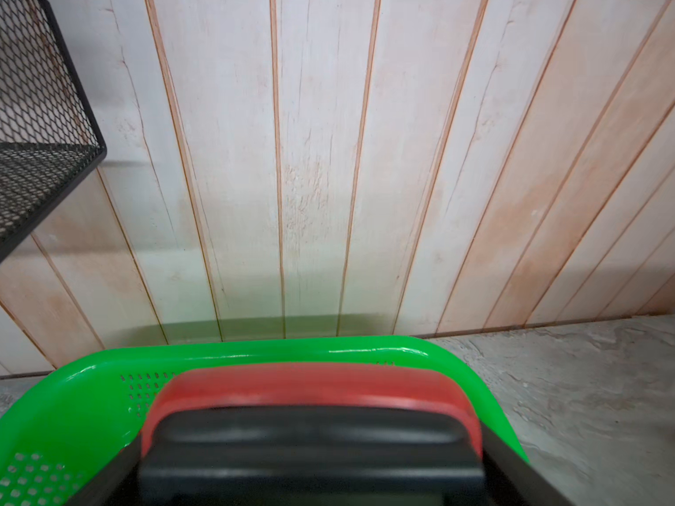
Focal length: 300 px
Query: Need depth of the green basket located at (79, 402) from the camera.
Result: 21.7 cm
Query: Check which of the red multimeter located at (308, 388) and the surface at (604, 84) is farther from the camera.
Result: The surface at (604, 84)
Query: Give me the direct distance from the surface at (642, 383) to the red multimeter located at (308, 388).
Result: 50.2 cm
